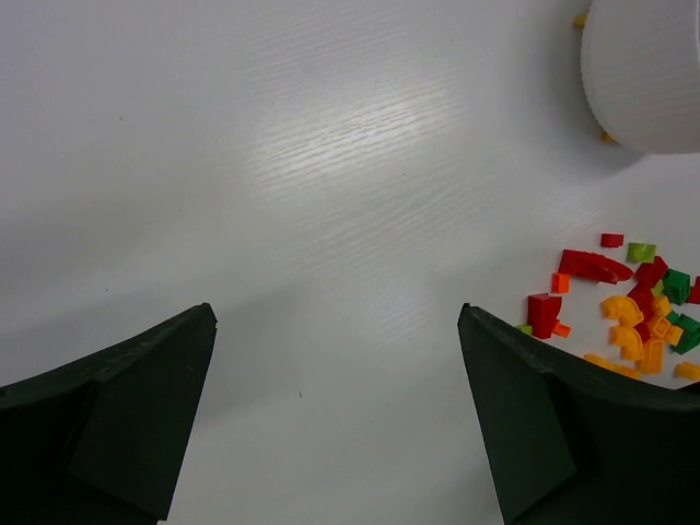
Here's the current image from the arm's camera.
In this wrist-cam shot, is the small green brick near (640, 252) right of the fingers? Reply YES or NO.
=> YES
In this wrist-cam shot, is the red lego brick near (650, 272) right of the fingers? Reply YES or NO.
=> YES
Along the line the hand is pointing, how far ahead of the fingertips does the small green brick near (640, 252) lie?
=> Around 15.3 cm forward.
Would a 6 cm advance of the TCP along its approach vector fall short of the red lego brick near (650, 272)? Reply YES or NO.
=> YES
